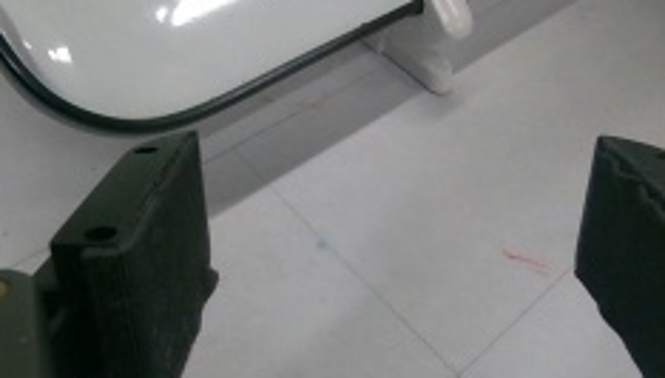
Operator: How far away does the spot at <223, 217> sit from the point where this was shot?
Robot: 17.2 cm
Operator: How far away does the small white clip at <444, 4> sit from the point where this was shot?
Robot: 18.8 cm
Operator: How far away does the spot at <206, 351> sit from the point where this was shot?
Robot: 14.7 cm
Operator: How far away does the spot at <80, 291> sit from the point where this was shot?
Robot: 7.9 cm
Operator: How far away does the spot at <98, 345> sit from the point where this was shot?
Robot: 8.0 cm
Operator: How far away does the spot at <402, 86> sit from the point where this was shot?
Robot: 21.3 cm
